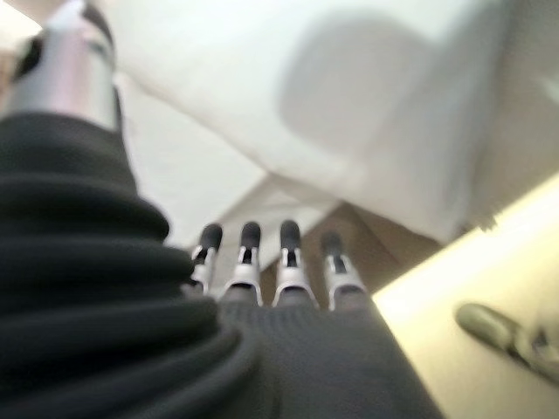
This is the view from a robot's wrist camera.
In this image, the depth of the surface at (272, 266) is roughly 22.0 in.
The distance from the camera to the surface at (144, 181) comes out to 24.9 in.
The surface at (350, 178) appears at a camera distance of 13.9 in.
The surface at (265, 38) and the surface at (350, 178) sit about 8.8 in from each other.
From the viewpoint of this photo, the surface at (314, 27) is 13.7 in away.
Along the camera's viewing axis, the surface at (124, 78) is 28.5 in out.
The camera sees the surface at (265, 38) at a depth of 15.0 in.
